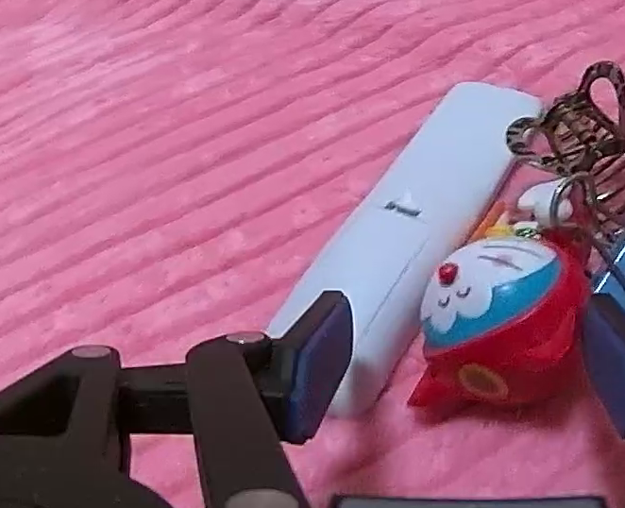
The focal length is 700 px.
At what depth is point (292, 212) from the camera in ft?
0.809

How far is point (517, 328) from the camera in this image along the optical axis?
0.159 m

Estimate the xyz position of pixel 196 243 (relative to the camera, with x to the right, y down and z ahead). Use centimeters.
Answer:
(-4.1, -0.3, 24.8)

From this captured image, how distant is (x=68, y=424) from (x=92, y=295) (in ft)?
0.531

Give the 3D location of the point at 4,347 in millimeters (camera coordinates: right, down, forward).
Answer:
(-110, 36, 231)

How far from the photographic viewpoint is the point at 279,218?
0.808ft

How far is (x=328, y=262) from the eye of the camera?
0.689 ft

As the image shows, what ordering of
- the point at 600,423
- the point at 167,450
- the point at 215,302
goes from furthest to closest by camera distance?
the point at 215,302, the point at 167,450, the point at 600,423

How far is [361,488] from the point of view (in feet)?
0.571

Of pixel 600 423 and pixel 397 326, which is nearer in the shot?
pixel 600 423

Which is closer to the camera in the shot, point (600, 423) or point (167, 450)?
point (600, 423)

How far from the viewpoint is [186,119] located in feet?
0.977

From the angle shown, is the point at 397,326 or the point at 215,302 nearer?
the point at 397,326

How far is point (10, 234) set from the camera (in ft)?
0.890

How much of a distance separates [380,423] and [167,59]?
0.223m

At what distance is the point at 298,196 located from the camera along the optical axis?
0.827 feet

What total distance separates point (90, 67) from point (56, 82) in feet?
0.066

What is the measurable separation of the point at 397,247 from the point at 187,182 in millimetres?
99

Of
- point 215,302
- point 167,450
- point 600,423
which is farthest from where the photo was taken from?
point 215,302

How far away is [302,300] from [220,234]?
0.188 ft

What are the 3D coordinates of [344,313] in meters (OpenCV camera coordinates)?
(0.006, 0.012, 0.145)

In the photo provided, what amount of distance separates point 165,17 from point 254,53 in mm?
75

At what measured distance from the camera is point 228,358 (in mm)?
110
